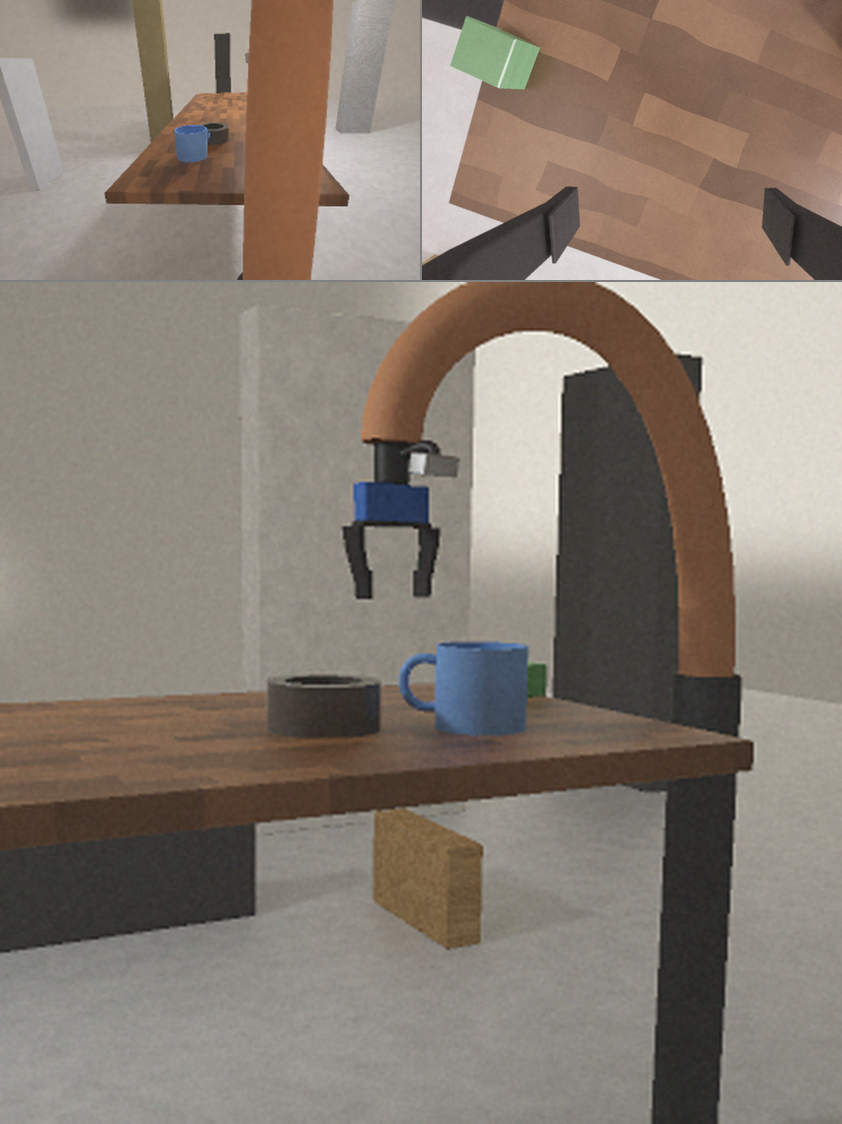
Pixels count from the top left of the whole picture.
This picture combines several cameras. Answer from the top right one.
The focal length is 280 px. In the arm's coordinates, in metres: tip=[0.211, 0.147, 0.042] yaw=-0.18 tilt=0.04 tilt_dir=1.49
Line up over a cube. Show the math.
Cube: pixel (494, 55)
Where the gripper would land: (671, 157)
Error right in the image ~ -0.134 m
Error up in the image ~ 0.086 m
Image right, in the arm's axes = (cos(yaw), sin(yaw)) = (cos(-0.18), sin(-0.18)) = (0.984, -0.179)
Image up, in the arm's axes = (-sin(yaw), cos(yaw)) = (0.179, 0.984)
Move = error right * image right + error up * image up = -0.134 * (0.984, -0.179) + 0.086 * (0.179, 0.984) = (-0.116, 0.109) m
Goal = tip + move = (0.211, 0.147) + (-0.116, 0.109) = (0.095, 0.256) m
Distance to move = sqrt((-0.116)**2 + 0.109**2) = 0.159 m
Lined up before the move (within 0.02 m)? 0.159 >= 0.02, so no
